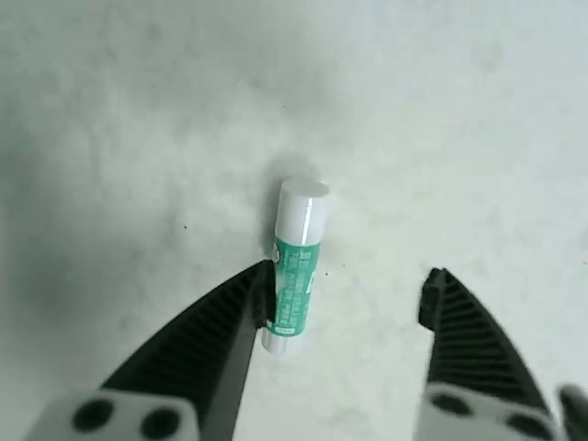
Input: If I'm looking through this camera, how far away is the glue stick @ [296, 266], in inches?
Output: 6.7 inches
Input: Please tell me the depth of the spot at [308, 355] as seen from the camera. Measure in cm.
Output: 21.3 centimeters
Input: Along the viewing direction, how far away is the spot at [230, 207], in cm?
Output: 17.9 centimeters
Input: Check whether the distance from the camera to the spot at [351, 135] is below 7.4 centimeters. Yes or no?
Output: No
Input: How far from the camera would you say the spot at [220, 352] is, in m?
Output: 0.098 meters
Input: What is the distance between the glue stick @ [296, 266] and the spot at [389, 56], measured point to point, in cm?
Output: 8.7 centimeters
